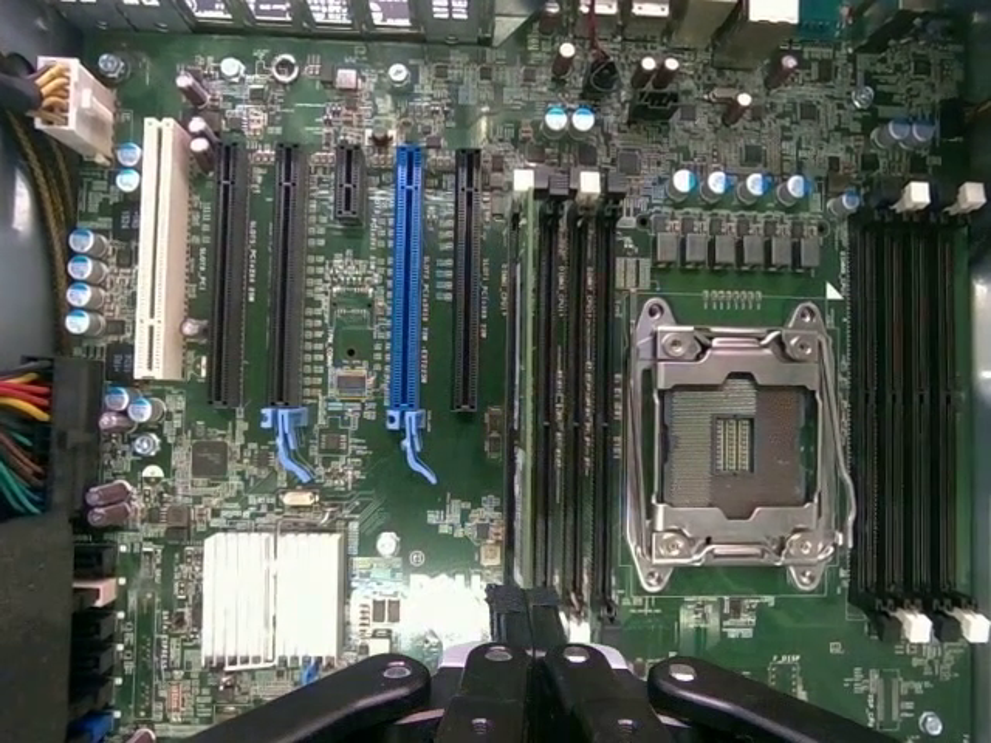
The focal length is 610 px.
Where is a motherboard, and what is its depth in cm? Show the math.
Pixel: (579, 308)
Edges: (106, 371), (965, 371)
Size in the image = 965 - 106 = 859 px
Actual size ≈ 30.7 cm
Depth = focal length × actual size / size in the image = 610 × 30.7 / 859 = 21.8 cm
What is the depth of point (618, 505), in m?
0.22
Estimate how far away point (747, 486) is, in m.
0.22
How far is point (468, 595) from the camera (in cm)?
21.3
